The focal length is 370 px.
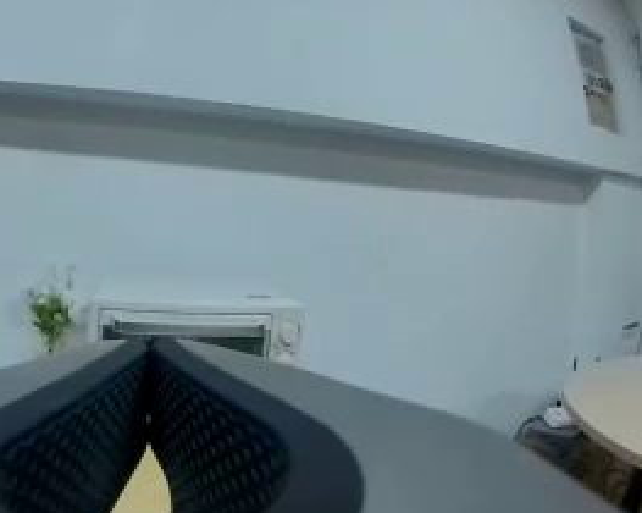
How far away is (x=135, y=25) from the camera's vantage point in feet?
2.49

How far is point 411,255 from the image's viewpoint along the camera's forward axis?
1.41m

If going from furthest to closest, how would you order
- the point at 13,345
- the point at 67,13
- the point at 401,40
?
the point at 401,40
the point at 13,345
the point at 67,13

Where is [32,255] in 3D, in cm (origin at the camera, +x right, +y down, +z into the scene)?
(-78.3, 3.5, 83.0)

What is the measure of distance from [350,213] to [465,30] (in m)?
0.82

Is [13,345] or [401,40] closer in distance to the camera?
[13,345]

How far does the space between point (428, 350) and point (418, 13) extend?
118.8 centimetres

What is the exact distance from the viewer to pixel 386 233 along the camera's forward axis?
135.5cm

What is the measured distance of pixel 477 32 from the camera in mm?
1343

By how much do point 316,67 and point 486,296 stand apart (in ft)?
3.73

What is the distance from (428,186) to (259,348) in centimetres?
93.2

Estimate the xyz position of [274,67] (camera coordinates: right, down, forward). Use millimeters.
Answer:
(-100, -520, 957)

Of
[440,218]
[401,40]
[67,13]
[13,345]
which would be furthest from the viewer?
[440,218]

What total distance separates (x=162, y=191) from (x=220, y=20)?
0.53 m

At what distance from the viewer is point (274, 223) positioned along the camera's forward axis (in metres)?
1.16

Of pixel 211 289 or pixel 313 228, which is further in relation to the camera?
pixel 313 228

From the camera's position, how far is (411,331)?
4.728 ft

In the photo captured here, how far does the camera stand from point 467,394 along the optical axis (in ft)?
5.32

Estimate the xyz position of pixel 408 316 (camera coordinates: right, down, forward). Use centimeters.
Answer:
(31.2, 21.2, 143.0)

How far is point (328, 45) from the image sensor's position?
103.3 cm

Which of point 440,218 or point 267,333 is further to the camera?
point 440,218

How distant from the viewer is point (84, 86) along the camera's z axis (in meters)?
0.72

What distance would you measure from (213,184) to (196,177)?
57mm
